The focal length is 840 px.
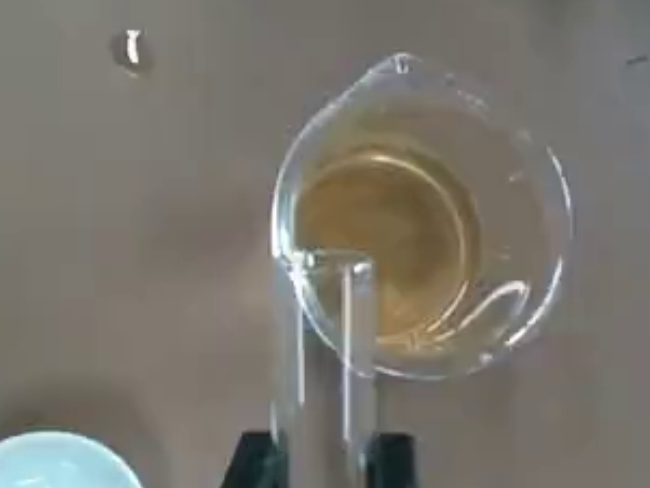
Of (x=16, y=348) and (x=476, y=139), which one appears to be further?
(x=16, y=348)

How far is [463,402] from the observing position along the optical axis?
30.8 cm

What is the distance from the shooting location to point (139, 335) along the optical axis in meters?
0.30

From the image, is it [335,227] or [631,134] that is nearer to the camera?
[335,227]

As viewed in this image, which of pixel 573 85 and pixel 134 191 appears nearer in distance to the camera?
pixel 134 191

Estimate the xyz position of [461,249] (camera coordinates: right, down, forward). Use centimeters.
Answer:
(4.8, 0.2, 29.5)

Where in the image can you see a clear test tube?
(327, 337)

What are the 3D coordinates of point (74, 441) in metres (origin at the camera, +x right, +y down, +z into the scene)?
(-0.078, 0.061, 0.269)

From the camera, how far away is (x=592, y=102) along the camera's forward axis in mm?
323

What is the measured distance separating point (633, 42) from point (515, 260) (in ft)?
0.39

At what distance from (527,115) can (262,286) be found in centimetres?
12.1

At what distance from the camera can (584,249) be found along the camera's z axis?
1.044 ft

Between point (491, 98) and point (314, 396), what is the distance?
209mm

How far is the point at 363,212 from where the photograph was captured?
29.5cm

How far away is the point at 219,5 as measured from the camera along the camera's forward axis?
309 mm

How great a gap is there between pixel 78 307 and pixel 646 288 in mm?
211

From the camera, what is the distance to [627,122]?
1.063ft

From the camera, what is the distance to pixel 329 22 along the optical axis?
0.31 metres
